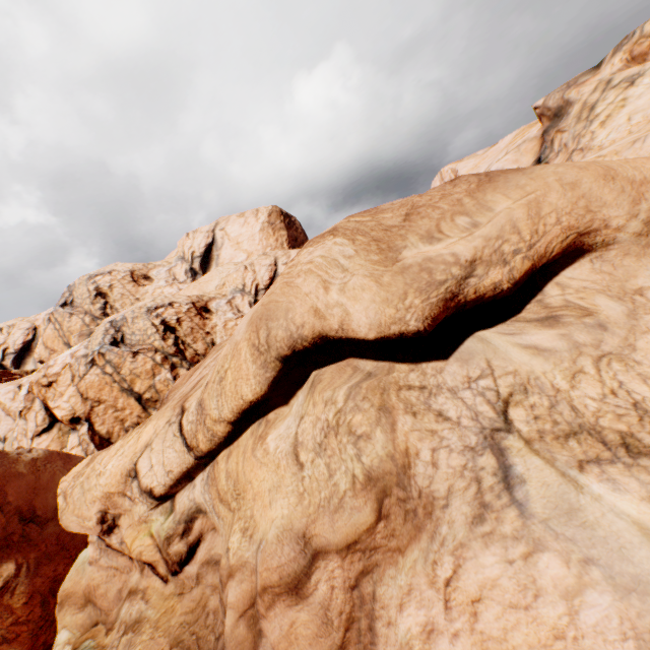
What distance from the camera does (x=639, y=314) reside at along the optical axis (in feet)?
19.2

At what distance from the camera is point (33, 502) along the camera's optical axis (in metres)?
16.1

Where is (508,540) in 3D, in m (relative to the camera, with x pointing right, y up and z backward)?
(2.52, -2.96, -4.46)

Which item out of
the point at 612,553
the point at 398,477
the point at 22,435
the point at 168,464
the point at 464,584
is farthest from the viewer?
the point at 22,435

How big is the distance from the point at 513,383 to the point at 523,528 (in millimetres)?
2739

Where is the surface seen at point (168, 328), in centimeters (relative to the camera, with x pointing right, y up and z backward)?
(-1865, -42, -3862)

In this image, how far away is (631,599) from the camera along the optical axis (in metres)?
3.58

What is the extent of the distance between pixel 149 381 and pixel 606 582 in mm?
39673

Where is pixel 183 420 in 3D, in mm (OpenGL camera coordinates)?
(-4223, -2861, -9688)

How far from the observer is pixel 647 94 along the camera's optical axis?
19625 mm

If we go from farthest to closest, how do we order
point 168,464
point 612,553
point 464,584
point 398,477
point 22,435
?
point 22,435, point 168,464, point 398,477, point 464,584, point 612,553

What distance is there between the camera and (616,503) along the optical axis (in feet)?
13.8

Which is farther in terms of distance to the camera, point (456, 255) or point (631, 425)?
point (456, 255)

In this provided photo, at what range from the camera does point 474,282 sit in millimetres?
6500

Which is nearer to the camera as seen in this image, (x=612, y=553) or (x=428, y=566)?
(x=612, y=553)

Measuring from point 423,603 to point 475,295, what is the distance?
5.42 meters

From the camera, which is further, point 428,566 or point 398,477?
point 398,477

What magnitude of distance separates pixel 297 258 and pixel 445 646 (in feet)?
26.7

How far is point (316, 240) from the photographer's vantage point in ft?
28.7

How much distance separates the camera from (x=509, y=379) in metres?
6.45

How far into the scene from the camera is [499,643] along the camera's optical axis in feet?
14.1

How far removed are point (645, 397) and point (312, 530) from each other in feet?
21.8

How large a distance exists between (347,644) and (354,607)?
59 cm
